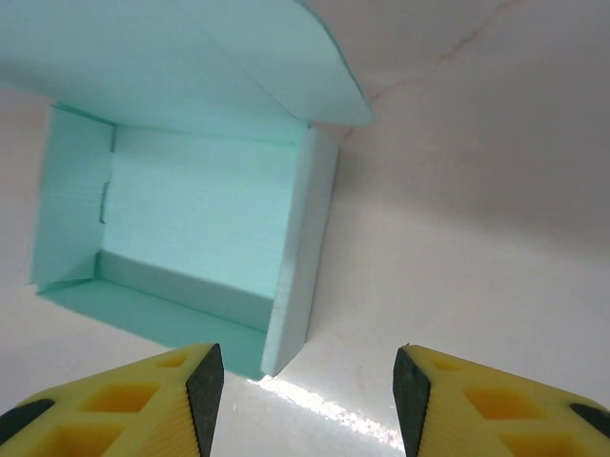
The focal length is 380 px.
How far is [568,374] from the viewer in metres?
0.15

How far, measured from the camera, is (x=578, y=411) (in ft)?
0.20

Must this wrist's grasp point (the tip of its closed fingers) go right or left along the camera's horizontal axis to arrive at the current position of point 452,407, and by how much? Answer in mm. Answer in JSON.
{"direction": "right", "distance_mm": 24}

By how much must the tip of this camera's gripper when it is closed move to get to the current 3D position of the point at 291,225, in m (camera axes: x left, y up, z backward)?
(0.006, 0.035, -0.053)

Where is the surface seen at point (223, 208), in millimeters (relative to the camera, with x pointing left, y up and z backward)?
(43, 11, -204)

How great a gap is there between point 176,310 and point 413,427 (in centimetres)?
16.2

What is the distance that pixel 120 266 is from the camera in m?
0.23

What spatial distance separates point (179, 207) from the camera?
0.707 feet

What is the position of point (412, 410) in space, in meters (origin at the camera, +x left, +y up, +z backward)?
(-0.024, -0.039, -0.080)

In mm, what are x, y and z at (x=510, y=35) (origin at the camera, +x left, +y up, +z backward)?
(-85, 80, -153)

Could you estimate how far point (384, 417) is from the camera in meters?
0.17

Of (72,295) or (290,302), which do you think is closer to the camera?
(290,302)

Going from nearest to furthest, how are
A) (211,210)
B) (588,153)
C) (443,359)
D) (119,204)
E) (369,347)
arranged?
(443,359) < (588,153) < (369,347) < (211,210) < (119,204)

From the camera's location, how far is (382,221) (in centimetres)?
17.3

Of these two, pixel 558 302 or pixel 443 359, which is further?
pixel 558 302

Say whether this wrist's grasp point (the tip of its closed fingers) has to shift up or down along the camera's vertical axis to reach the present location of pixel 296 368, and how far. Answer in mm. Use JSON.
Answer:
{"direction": "down", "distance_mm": 37}

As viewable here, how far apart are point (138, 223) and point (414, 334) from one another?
169 millimetres

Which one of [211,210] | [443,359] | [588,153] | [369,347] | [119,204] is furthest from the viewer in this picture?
[119,204]

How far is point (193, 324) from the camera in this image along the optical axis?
7.86 inches

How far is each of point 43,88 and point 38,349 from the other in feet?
0.62

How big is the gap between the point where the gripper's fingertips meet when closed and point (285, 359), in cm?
6.8

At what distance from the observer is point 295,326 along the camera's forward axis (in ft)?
0.54

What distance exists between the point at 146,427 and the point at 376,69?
0.547ft

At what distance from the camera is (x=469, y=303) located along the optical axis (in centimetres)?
15.9

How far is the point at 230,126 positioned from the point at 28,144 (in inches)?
7.31

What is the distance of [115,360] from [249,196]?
140mm

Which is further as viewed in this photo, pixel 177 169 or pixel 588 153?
pixel 177 169
